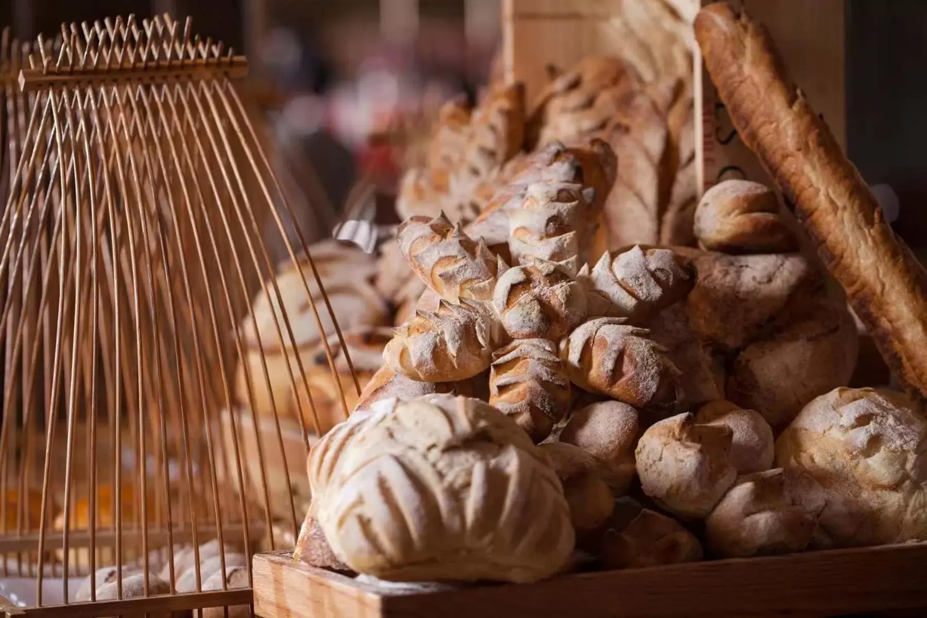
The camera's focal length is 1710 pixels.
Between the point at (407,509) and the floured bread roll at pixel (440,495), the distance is 3 cm.
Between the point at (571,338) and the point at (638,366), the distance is 7 cm.
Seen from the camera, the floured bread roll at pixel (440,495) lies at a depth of 126 cm.
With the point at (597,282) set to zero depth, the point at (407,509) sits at -29 cm.
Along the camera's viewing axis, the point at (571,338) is 147 cm out.
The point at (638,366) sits 144 cm from the camera.
